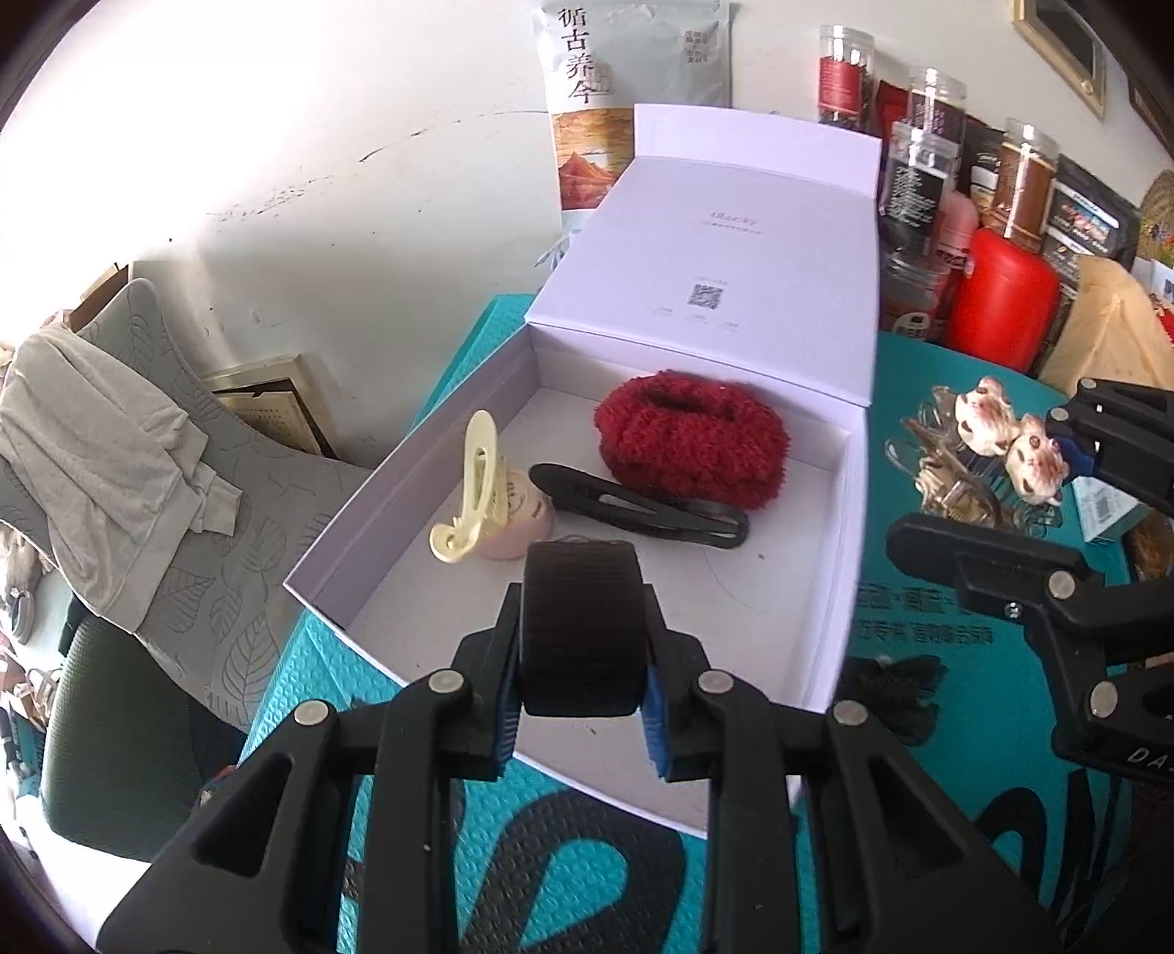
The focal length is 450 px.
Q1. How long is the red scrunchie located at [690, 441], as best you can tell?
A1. Around 12.0 cm, longest side.

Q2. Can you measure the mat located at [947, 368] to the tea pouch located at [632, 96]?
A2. Straight line: 42.7 cm.

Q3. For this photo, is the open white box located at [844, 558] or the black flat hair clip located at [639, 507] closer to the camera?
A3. The open white box.

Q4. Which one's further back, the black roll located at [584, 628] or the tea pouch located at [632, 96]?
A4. That's the tea pouch.

